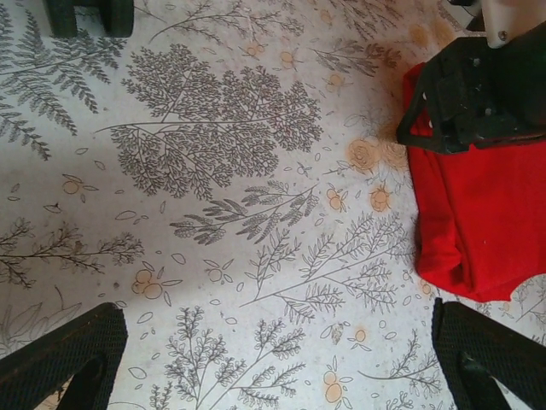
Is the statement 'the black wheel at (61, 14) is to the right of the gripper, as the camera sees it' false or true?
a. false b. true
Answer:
a
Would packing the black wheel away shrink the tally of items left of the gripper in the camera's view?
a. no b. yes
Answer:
b
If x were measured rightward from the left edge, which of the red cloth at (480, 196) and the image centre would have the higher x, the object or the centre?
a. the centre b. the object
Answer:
b
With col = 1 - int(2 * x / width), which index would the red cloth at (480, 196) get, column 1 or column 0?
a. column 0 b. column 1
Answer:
a
